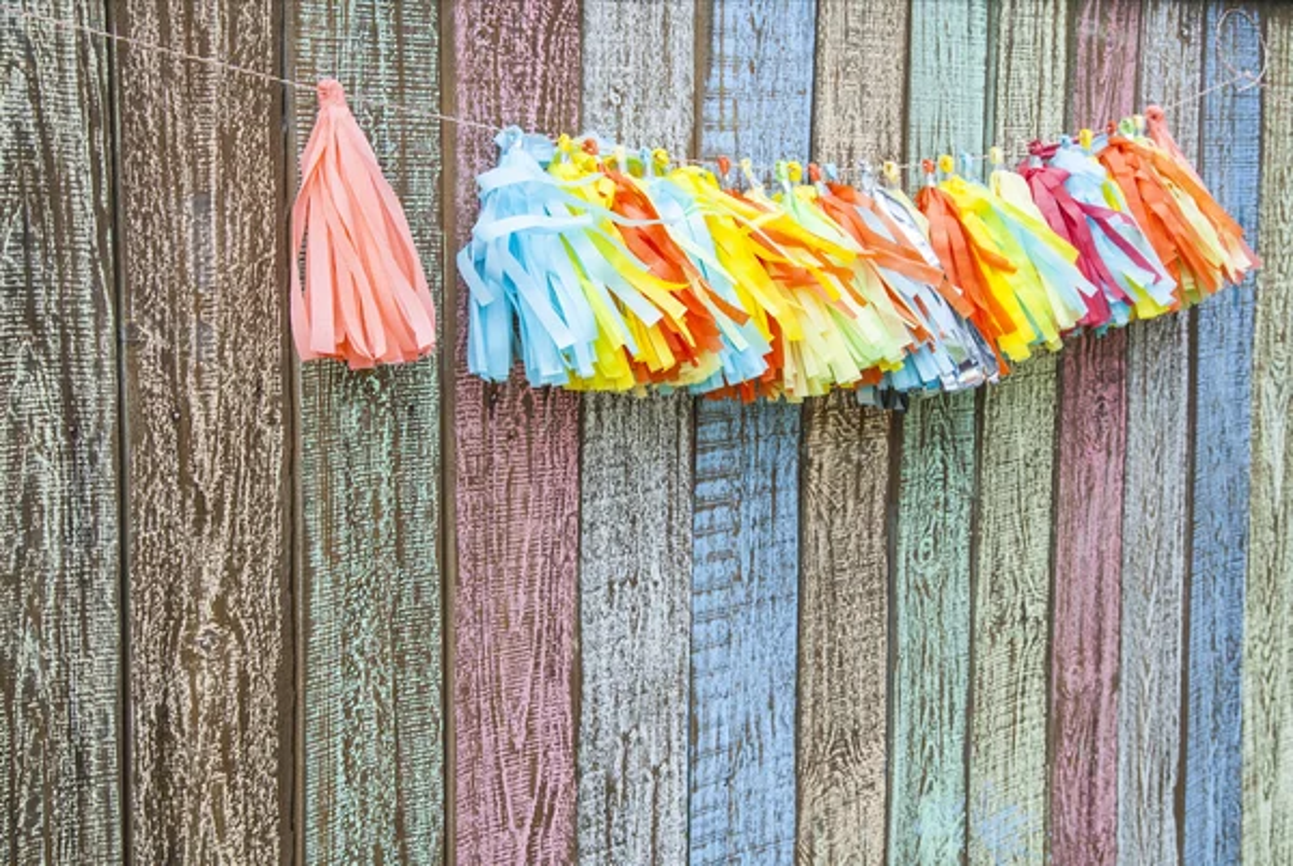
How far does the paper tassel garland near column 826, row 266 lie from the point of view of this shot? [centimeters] 228.4 centimeters.
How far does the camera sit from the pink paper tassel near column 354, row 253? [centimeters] 206.4 centimeters.
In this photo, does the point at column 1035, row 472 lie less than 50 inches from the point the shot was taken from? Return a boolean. False
